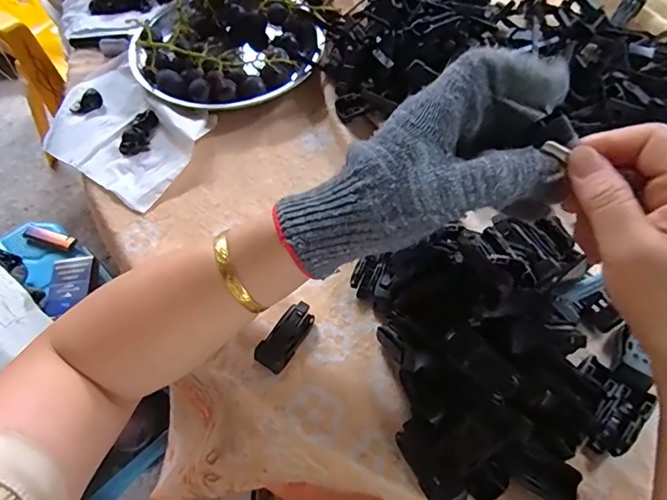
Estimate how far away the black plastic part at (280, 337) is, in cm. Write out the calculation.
Endpoints: (308, 305), (264, 367)
True span ≈ 5.1 cm
Span in the image = √((308 - 264)² + (367 - 305)²) = 76 px
Focal length ≈ 490 px
Depth = focal length × true span / span in the image = 490 × 5.1 / 76 = 32.9 cm
